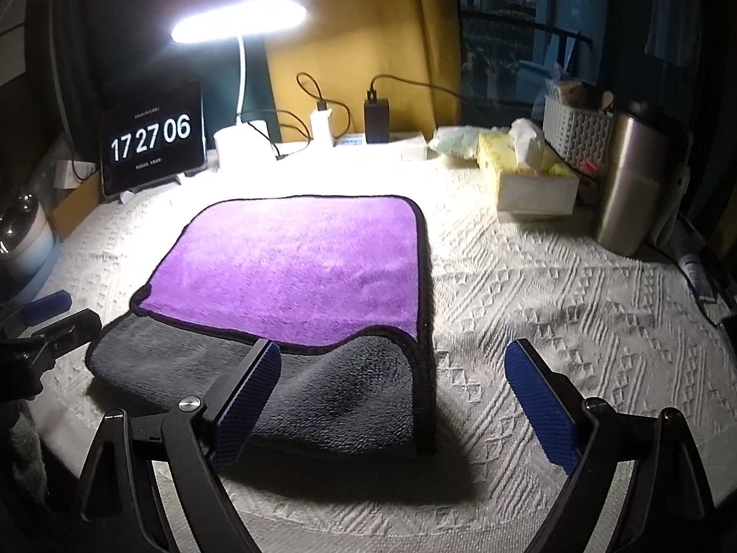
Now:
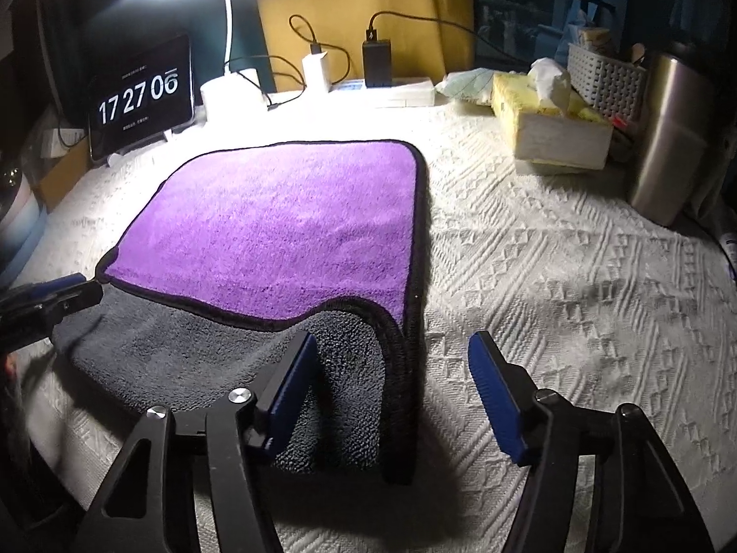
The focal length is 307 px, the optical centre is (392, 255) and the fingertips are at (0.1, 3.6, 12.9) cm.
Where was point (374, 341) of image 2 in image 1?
[402, 355]
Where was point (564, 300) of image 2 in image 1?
[537, 323]
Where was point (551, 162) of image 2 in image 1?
[527, 212]
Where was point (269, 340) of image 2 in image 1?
[315, 361]
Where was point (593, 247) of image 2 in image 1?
[562, 280]
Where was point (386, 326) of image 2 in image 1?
[409, 344]
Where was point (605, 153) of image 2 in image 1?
[573, 201]
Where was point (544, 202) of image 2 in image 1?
[522, 246]
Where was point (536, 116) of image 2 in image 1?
[514, 176]
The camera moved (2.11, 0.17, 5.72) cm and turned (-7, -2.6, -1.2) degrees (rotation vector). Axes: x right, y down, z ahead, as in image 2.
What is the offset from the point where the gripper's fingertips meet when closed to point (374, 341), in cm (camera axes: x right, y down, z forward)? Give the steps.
Same point in image 1: (402, 355)
Lens distortion: small
With the camera's turn undone = (402, 355) rotated by (7, 2.6, 1.2) degrees = (414, 315)
Parallax in x = 414 − 374 = 40 px
Pixels from centre = 414 − 392 = 22 px
Depth = (focal length × move right − pixels from centre × move ahead) / parallax = (307 × 2.11 − 22 × 5.72) / 40 = (647.77 − 125.84) / 40 = 521.93 / 40 = 13.0 cm
Right of the camera = (x − centre x) × depth / focal length = (374 − 392) × 13.0 / 307 = -0.8 cm
Down from the camera = (y − centre y) × depth / focal length = (341 − 255) × 13.0 / 307 = 3.6 cm
Offset = (right, down, depth) − fingertips = (-0.8, 3.6, 13.0) − (0.1, 3.6, 12.9) = (-0.9, 0.0, 0.1) cm
Between the fingers? yes
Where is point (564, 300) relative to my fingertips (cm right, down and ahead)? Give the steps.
Same point in image 1: (537, 323)
Lens distortion: too large to triangulate
Estimated depth ≈ 16.9 cm
Right of the camera ≈ 10.7 cm
Down from the camera ≈ 2.8 cm
Offset = (right, down, depth) − fingertips = (10.7, 2.8, 16.9) − (0.1, 3.6, 12.9) = (10.6, -0.8, 4.0) cm
Between the fingers? no
